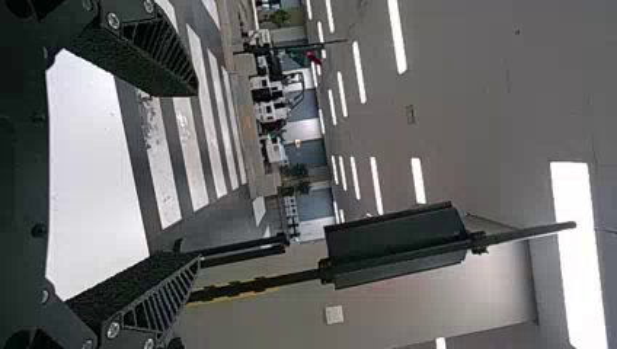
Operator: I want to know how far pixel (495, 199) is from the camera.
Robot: 269.6 centimeters.
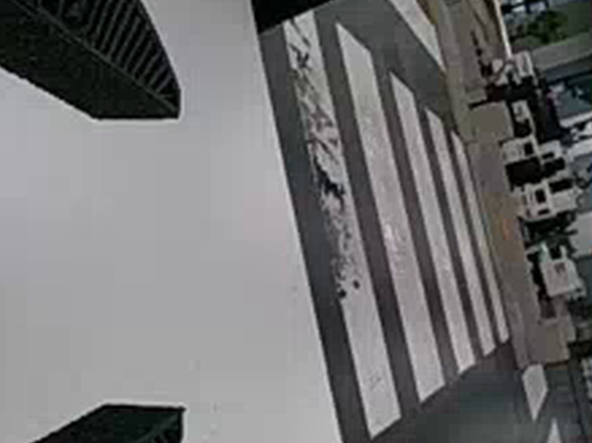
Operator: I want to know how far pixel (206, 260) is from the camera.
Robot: 53.1 centimeters.
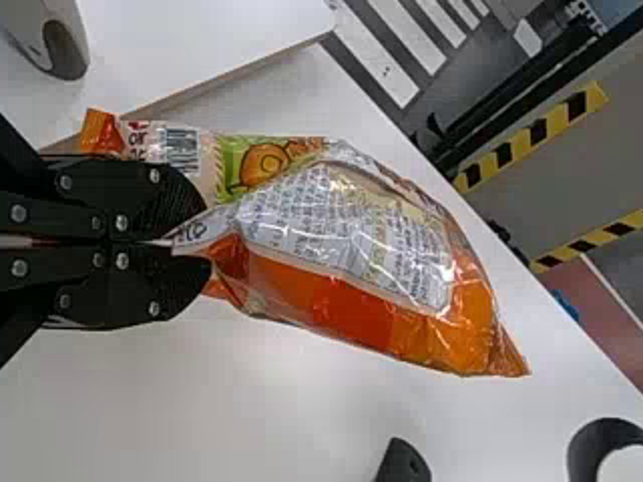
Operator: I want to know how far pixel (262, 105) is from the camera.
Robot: 44.0 centimeters.
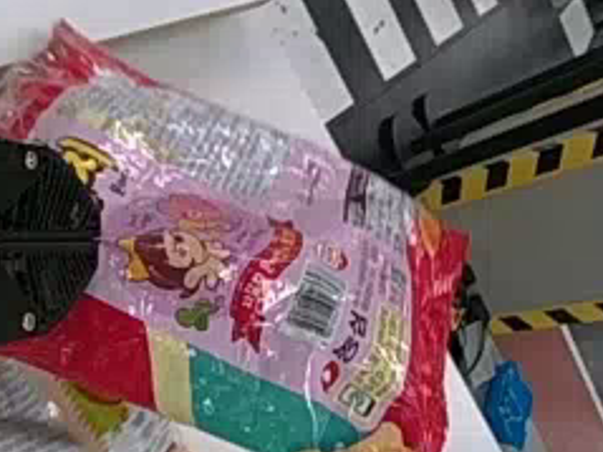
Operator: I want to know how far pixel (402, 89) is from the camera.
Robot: 244.4 centimeters.
